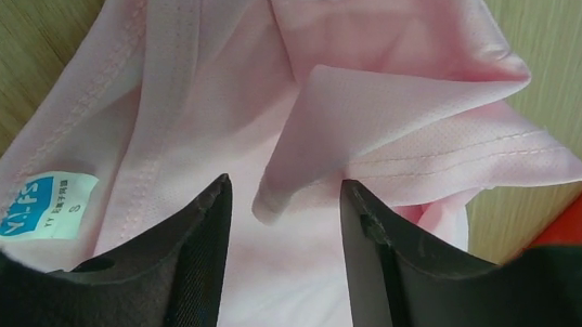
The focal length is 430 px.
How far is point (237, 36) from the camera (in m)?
0.150
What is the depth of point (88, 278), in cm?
6.4
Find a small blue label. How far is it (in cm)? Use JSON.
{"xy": [33, 200], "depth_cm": 12.8}
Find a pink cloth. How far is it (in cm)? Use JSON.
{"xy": [293, 53], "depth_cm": 16.6}
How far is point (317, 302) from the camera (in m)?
0.280
